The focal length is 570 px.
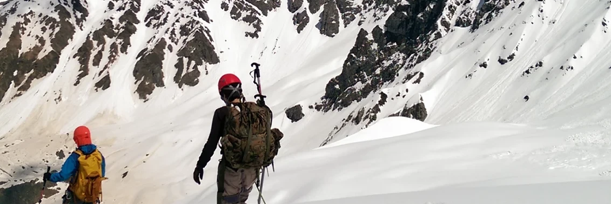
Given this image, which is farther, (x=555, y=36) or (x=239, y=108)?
(x=555, y=36)

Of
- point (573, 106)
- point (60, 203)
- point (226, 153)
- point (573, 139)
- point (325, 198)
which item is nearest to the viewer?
point (226, 153)

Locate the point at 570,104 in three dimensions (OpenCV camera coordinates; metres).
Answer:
(24.61, 0.32, 57.04)

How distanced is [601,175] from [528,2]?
72.1 meters

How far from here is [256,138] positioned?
6706 mm

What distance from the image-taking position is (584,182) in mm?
9609

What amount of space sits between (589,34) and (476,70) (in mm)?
12486

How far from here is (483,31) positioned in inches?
3293

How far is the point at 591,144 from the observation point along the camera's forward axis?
18621 mm

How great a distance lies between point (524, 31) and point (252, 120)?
75.5 metres

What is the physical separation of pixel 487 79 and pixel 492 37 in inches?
411

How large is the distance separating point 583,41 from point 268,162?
226 ft

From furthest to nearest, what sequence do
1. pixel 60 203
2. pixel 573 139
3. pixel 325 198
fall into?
pixel 60 203
pixel 573 139
pixel 325 198

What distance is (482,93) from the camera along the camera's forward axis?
69.2 meters

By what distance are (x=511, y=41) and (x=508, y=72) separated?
6489 millimetres

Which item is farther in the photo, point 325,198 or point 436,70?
point 436,70

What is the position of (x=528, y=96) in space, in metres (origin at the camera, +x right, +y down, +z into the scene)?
(23.31, -0.56, 63.81)

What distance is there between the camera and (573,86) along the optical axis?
6177cm

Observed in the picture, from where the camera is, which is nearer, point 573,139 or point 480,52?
point 573,139

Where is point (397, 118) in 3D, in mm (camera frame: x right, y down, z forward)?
(4589, 839, 29636)

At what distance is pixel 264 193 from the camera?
1835 cm

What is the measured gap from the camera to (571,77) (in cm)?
6347

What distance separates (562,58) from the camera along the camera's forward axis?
6701 centimetres
